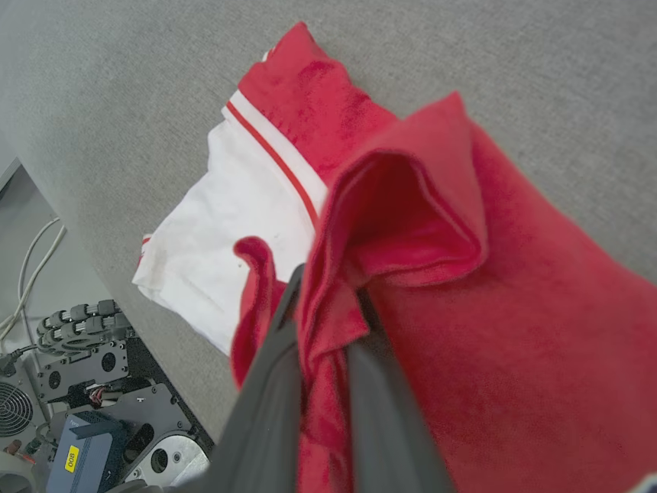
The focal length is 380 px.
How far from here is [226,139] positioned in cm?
20.7

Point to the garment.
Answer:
(520, 324)

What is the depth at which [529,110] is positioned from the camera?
171 millimetres

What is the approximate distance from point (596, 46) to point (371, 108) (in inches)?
4.15

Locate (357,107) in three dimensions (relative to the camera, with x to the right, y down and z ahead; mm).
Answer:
(15, -72, 193)

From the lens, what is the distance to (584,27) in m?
0.173

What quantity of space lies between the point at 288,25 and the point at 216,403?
0.232 metres

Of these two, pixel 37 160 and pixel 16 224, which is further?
pixel 16 224

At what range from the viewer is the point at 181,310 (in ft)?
0.677

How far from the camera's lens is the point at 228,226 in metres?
0.205

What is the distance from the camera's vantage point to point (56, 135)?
303 mm

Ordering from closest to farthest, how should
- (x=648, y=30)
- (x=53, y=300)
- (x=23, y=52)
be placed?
(x=648, y=30) < (x=23, y=52) < (x=53, y=300)

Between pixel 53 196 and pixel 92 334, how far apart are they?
0.240 m

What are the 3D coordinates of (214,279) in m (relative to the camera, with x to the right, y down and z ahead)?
(-0.062, 0.017, 0.202)

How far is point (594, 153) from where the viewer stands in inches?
6.23

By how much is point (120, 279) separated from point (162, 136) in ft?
0.335

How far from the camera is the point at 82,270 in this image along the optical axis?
0.743 m
